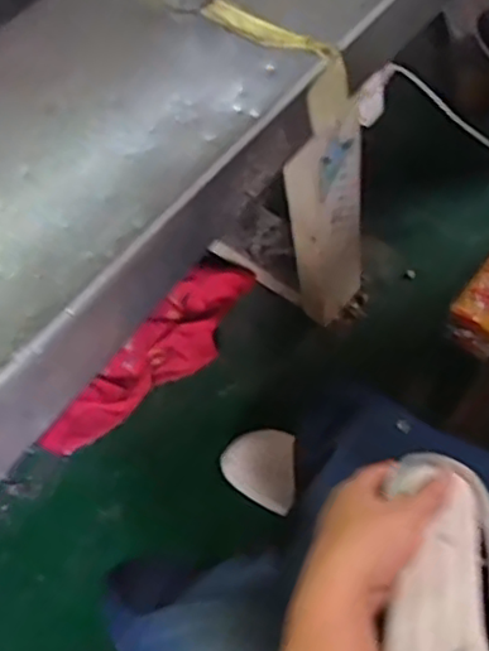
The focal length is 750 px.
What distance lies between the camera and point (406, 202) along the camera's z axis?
1.406 meters

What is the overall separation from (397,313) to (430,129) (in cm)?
34.6

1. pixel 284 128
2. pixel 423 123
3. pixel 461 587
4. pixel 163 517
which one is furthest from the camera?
pixel 423 123

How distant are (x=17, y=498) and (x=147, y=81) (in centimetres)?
79.1

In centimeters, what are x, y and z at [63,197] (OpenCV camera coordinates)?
(-12.0, -8.5, 54.3)

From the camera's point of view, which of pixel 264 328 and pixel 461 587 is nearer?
pixel 461 587

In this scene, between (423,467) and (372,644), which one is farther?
(423,467)

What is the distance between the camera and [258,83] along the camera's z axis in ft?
1.851

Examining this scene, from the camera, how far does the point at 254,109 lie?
55.2cm

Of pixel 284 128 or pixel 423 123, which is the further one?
pixel 423 123

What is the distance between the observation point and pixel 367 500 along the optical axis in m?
0.478

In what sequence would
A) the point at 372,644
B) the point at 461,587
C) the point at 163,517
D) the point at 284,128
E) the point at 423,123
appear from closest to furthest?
the point at 372,644 → the point at 461,587 → the point at 284,128 → the point at 163,517 → the point at 423,123

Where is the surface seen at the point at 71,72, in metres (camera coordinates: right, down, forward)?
(-0.123, -0.181, 0.591)

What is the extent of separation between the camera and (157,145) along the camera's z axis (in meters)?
0.553

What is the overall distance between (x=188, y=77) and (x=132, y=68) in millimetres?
43

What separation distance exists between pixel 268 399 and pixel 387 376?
20.3 cm

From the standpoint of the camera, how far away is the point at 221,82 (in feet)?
1.875

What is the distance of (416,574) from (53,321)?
0.929 feet

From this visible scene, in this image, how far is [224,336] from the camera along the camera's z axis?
4.145ft

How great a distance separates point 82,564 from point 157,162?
0.776 m

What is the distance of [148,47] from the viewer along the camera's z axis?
1.976 ft

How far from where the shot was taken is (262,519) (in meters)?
1.183

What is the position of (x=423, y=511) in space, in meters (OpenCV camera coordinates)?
(0.117, 0.121, 0.467)
